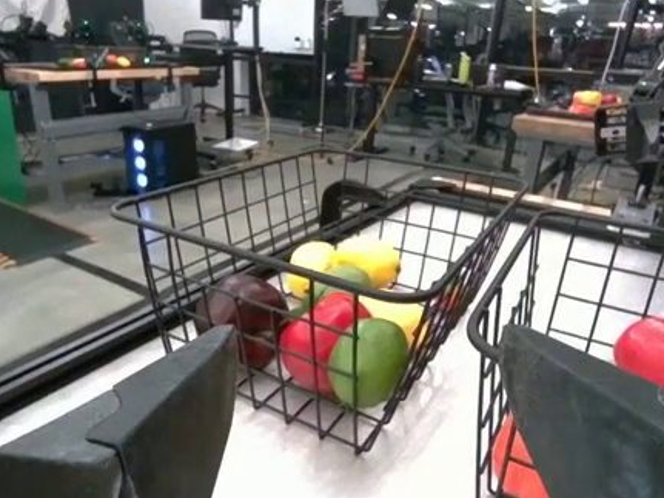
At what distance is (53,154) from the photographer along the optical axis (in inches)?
115.44

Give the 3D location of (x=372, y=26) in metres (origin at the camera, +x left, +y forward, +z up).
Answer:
(-0.303, 3.873, 1.698)

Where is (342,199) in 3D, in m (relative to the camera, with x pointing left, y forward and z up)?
(-0.015, 0.728, 0.071)

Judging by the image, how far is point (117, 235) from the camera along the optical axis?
278.0cm

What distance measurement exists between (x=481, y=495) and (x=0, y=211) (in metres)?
3.479

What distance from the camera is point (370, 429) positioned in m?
0.321

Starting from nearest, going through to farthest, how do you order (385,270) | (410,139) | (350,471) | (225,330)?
(225,330) < (350,471) < (385,270) < (410,139)

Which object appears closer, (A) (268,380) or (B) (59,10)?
(A) (268,380)

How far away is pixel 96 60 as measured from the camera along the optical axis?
9.333 ft

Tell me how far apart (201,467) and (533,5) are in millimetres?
4242

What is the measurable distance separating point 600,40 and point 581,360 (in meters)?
4.314

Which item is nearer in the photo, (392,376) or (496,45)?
(392,376)

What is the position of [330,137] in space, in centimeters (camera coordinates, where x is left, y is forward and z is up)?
(1.8, 443.7, 97.3)

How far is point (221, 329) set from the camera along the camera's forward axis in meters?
0.102

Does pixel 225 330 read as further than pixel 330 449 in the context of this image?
No

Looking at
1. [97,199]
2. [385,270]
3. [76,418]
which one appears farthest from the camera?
[97,199]

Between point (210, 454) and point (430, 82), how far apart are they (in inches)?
148.97

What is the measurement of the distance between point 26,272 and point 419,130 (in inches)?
127.61

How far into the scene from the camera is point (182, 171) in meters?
3.378

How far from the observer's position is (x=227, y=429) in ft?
0.312

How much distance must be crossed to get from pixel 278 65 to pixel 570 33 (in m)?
2.382

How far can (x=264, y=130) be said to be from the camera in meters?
4.701

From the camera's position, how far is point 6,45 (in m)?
3.203
